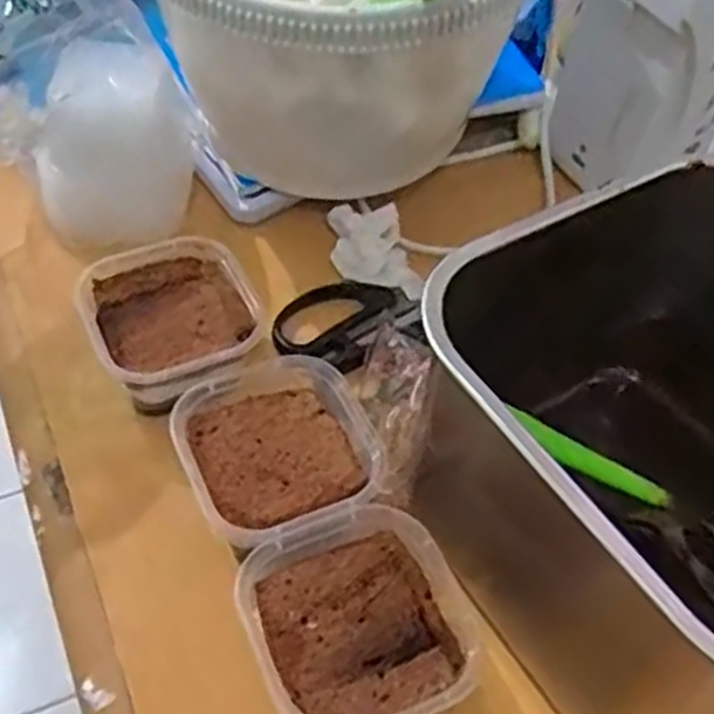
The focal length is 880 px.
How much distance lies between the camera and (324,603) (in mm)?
328

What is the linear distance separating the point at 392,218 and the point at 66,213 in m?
0.18

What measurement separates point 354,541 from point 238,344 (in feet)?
0.35

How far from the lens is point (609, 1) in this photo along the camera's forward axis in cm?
47.2

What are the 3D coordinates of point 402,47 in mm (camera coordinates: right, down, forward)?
(19, -131, 369)

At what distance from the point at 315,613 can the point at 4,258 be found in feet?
0.91

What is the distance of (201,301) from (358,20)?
0.14m

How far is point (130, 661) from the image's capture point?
1.126ft

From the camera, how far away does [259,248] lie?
19.63 inches

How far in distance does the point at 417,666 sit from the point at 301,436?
0.11 meters

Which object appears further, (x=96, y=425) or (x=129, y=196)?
(x=129, y=196)

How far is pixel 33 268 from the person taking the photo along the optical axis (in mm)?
464

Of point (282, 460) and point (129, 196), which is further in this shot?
point (129, 196)

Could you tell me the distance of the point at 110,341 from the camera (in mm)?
393

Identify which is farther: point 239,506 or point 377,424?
point 377,424

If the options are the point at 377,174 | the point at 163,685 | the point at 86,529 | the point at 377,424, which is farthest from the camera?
the point at 377,174

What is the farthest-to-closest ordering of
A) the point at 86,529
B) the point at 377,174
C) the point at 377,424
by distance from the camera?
the point at 377,174 > the point at 377,424 > the point at 86,529

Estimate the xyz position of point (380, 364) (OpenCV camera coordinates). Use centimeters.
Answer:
(1.1, 0.3, 42.8)

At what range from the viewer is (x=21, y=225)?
477 millimetres

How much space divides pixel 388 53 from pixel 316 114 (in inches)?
2.39

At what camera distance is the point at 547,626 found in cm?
36.0

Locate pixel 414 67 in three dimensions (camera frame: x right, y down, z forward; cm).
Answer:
(2.5, -12.7, 38.2)

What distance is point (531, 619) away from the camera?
363mm
